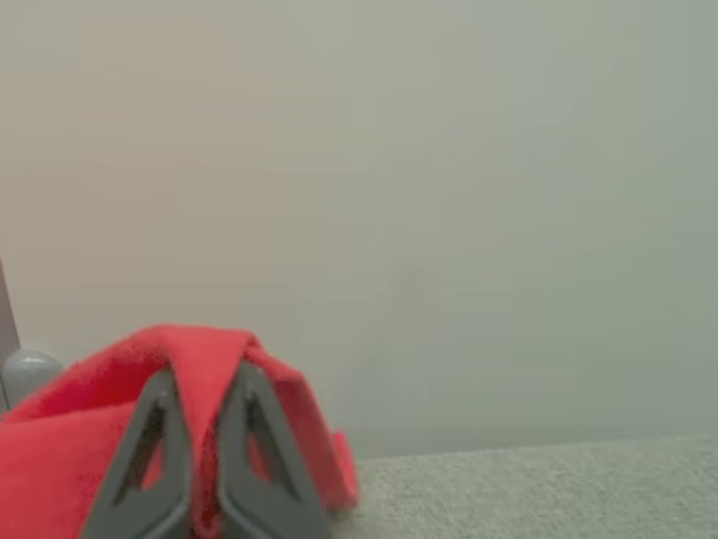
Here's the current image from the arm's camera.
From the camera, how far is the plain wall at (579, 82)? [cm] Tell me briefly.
The distance from the camera to the plain wall at (579, 82) is 44.4 centimetres.
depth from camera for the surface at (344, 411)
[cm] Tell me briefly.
From where the picture was taken, the surface at (344, 411) is about 52.2 centimetres away.
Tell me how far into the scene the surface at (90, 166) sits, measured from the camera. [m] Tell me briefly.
The distance from the camera to the surface at (90, 166) is 0.412 metres.
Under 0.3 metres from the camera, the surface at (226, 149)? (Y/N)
N
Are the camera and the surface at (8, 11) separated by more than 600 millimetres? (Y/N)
N
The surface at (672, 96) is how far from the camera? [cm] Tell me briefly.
Along the camera's viewing axis, the surface at (672, 96) is 45.8 centimetres out.
